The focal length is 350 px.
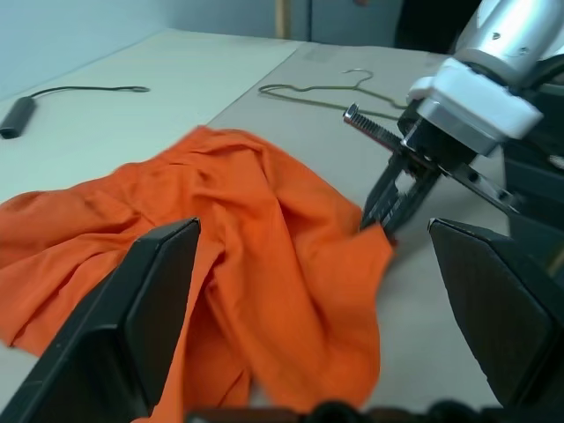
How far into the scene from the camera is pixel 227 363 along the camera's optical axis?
215 mm

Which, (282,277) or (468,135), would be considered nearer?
(468,135)

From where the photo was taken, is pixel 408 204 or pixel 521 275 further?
pixel 408 204

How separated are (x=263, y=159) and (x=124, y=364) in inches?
12.01

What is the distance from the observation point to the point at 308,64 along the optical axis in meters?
0.673

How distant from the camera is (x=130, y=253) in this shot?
2.96 inches

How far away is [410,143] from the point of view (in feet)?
0.756

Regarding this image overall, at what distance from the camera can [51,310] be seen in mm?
248

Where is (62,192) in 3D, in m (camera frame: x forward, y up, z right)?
(0.324, 0.019, -0.205)

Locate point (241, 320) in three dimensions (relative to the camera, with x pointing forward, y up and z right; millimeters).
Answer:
(219, -68, -24)

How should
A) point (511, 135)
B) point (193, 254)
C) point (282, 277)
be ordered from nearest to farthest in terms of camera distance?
point (193, 254) → point (511, 135) → point (282, 277)

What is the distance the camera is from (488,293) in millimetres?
76

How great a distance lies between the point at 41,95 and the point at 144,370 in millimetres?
705

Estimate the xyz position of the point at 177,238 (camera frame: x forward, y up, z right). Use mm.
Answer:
(85, -6, -25)

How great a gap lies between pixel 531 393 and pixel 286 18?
2.907 feet

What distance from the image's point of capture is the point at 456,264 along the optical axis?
9.0 cm

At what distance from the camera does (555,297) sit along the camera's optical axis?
63 mm

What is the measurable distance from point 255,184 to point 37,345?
208 mm

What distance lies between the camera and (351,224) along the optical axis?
0.285m

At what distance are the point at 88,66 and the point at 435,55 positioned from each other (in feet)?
2.315

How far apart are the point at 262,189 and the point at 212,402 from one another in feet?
0.589

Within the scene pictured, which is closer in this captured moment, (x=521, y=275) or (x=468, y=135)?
(x=521, y=275)

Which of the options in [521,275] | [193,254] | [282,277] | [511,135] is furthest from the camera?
[282,277]
